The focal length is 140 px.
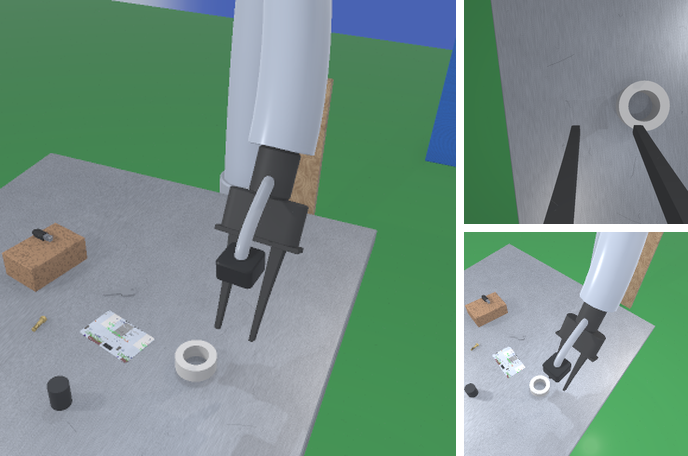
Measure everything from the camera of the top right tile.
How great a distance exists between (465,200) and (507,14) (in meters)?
1.51

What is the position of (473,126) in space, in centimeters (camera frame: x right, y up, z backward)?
(-76.9, -11.1, -116.2)

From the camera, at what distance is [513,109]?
175mm

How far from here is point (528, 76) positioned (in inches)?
6.76

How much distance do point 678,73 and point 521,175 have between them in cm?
21.7

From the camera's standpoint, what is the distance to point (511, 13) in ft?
0.56

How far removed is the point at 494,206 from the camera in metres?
1.17

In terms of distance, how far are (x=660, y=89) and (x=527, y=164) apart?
0.17m

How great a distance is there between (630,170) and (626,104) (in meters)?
0.08

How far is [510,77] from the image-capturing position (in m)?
0.17

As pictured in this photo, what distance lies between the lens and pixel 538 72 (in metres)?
0.17

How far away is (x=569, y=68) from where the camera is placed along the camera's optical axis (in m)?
0.17

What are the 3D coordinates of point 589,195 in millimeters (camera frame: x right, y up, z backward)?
(16, -99, -170)

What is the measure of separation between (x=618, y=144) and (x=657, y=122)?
5.0 centimetres

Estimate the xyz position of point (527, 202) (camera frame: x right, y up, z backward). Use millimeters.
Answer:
(-57, -109, -179)

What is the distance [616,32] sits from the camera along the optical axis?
0.16 metres

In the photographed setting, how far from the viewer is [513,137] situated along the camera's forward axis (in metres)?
0.18
